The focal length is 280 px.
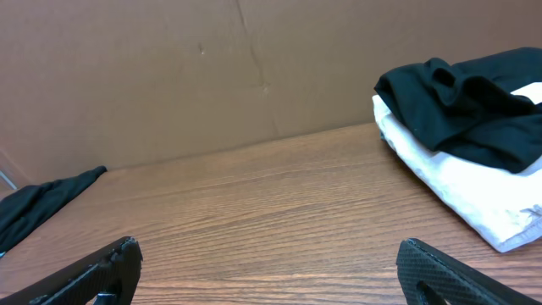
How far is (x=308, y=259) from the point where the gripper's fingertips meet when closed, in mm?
247

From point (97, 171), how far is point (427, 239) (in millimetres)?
796

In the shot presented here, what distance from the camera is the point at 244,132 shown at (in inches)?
25.67

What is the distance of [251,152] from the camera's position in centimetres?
63.1

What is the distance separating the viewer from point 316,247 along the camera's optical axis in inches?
13.04

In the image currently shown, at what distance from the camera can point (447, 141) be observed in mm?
319

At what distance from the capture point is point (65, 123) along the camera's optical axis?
0.704 metres

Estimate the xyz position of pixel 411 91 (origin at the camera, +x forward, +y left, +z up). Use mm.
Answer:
(356, -186, 79)

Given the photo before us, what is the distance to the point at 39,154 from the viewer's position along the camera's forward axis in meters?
0.776

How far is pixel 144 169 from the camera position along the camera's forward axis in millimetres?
715

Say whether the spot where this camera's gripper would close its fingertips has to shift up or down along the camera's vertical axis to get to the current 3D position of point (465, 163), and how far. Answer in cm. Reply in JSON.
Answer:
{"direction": "up", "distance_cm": 2.2}

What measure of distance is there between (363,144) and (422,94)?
0.181m

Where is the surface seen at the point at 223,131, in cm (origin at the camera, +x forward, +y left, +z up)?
(65.8, 10.7, 4.7)

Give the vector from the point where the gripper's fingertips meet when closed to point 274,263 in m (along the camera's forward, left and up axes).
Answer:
(0.234, -0.008, -0.099)

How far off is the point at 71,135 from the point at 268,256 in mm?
673

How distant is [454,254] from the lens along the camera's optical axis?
27.4 centimetres

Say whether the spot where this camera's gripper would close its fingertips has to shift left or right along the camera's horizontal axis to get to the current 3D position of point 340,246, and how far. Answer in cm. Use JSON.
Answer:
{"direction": "right", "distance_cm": 8.4}

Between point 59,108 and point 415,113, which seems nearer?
point 415,113

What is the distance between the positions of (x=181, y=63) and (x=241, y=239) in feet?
1.290

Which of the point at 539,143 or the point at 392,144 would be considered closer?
the point at 539,143

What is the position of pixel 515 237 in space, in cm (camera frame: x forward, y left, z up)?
(25.5, -23.1, -8.1)

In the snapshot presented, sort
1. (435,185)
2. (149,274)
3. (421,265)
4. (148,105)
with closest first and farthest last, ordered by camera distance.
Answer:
(421,265) < (435,185) < (149,274) < (148,105)

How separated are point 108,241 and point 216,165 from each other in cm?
25.0

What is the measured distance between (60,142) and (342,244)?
31.02 inches

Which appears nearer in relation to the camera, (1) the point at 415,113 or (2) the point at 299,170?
(1) the point at 415,113

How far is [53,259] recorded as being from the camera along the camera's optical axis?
457 millimetres

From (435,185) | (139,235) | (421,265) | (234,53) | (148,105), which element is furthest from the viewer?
(148,105)
